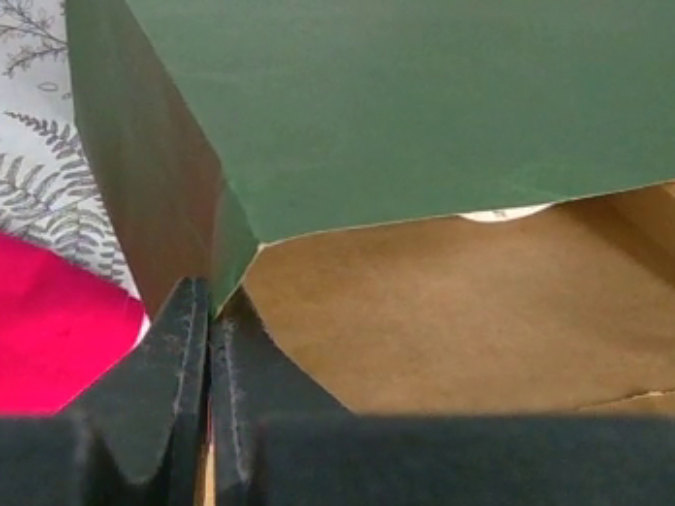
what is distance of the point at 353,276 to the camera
The depth is 11.6 inches.

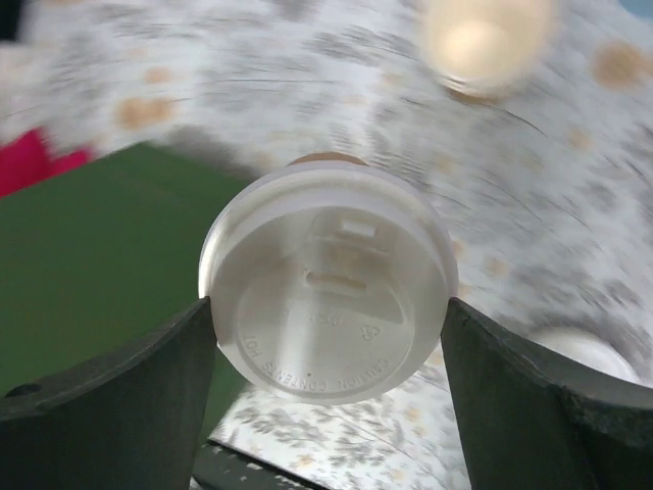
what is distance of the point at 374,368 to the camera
The depth is 5.9 inches.

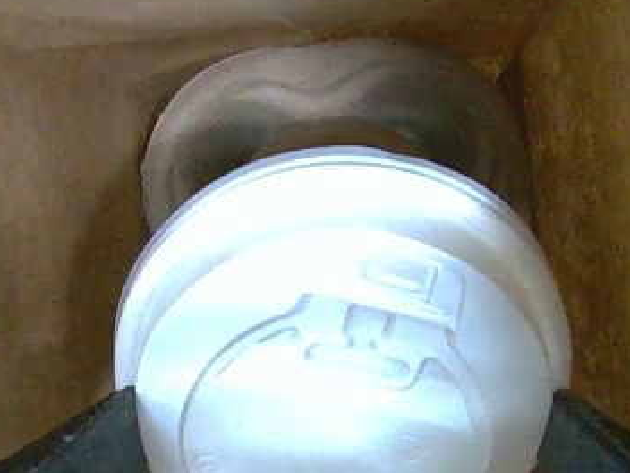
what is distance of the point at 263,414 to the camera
The depth is 4.3 inches.

